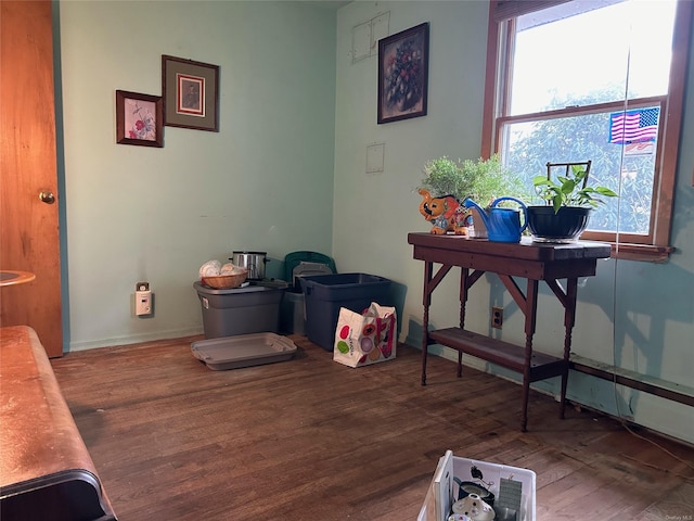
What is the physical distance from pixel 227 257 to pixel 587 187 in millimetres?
2418

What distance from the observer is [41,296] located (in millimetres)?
2869

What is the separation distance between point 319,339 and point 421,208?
1169mm

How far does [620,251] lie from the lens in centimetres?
224

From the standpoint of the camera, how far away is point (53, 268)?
288cm

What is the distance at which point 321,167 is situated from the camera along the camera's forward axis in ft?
13.1

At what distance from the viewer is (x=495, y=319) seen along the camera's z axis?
2855mm

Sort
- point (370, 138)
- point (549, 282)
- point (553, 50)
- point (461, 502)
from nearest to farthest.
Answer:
point (461, 502), point (549, 282), point (553, 50), point (370, 138)

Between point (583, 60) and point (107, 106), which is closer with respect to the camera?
point (583, 60)

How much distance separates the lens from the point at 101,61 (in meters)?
3.04

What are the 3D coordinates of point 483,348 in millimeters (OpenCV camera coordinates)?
(656, 426, 2410)

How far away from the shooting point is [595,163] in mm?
2361

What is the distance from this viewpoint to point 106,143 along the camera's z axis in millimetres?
3113

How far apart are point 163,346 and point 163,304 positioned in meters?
0.32

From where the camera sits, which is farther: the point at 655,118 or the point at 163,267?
the point at 163,267

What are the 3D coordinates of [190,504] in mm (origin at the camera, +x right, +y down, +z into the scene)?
(-500, 776, 1594)

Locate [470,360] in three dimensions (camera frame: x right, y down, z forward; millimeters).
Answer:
(747, 609, 3035)

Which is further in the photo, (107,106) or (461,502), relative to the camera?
(107,106)

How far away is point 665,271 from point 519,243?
636 millimetres

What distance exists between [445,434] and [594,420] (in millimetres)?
740

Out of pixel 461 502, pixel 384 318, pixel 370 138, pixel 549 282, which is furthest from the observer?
pixel 370 138

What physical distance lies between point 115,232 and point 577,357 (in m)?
2.79

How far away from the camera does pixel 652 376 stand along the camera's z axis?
218cm
